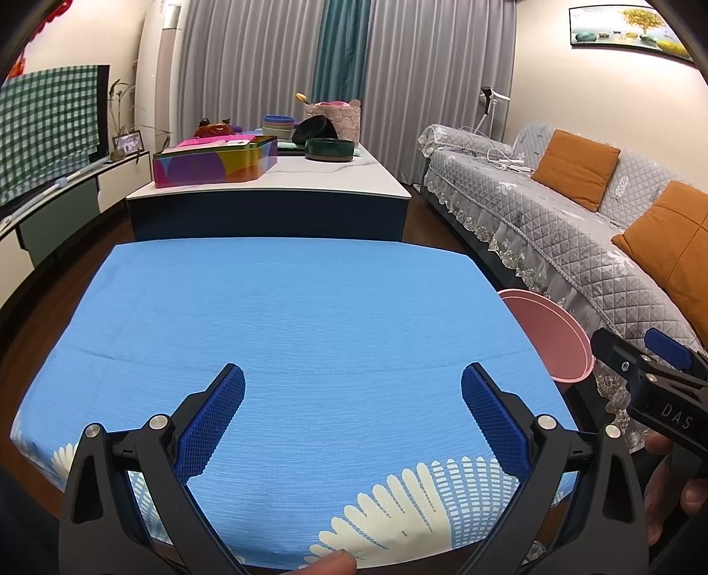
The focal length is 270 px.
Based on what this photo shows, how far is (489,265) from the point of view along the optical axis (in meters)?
1.03

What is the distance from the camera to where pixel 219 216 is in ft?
1.48

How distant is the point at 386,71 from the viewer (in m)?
1.66

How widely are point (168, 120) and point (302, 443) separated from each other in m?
2.19

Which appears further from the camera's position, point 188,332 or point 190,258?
point 190,258

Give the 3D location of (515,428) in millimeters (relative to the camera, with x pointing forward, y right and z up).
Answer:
(63, 48, -42)

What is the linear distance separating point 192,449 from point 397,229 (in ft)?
1.60

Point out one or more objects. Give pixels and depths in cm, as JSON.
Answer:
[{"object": "blue tablecloth", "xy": [310, 319], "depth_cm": 32.9}]

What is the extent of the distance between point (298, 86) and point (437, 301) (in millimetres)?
2133

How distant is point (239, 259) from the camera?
0.42 meters

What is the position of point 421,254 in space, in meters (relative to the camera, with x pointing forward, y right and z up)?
(0.499, 0.127, 0.064)

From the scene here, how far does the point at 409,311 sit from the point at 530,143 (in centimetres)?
189.7

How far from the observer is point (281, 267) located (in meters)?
0.41

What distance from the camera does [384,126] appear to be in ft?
6.40

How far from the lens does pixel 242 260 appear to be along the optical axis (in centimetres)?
42.0

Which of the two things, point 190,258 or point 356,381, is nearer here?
point 356,381

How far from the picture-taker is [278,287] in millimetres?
371

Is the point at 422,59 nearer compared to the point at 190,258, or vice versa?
the point at 190,258
